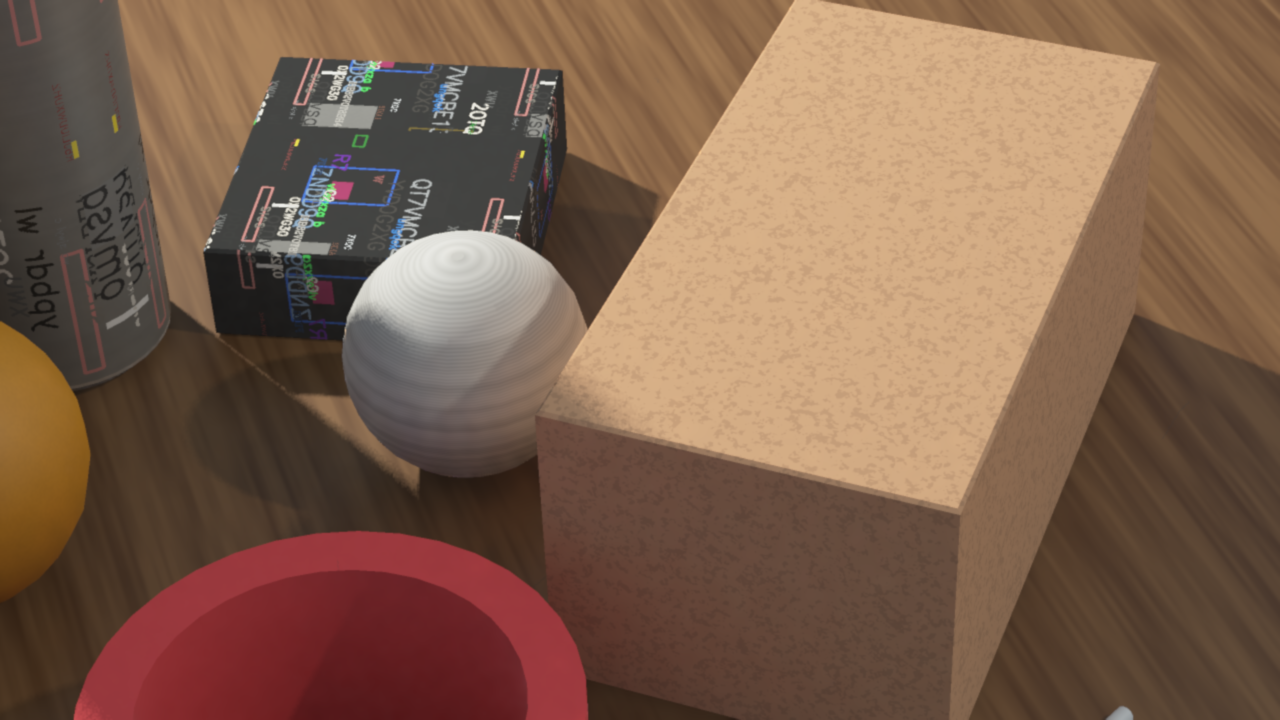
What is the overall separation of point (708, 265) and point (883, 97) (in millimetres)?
73

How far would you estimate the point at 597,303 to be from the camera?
0.724 meters

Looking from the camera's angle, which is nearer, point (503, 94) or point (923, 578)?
point (923, 578)

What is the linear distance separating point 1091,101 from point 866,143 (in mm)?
54

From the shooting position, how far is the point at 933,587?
56.8cm

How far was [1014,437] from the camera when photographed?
0.591m

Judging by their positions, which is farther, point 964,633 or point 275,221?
point 275,221

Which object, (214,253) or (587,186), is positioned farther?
(587,186)

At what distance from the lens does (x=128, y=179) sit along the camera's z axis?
67.9 cm

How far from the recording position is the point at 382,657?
600mm

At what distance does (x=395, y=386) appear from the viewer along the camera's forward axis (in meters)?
0.643

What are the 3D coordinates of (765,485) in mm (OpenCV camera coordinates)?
(25, 25, 567)

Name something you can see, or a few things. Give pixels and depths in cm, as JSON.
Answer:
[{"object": "box", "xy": [849, 372], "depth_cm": 58.5}]

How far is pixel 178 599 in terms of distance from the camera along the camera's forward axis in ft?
1.900

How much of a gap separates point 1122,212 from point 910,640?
134 millimetres

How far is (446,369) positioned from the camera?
638mm

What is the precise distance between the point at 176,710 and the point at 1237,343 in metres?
0.279

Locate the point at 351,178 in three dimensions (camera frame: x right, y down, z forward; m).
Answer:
(-0.072, -0.045, 0.723)
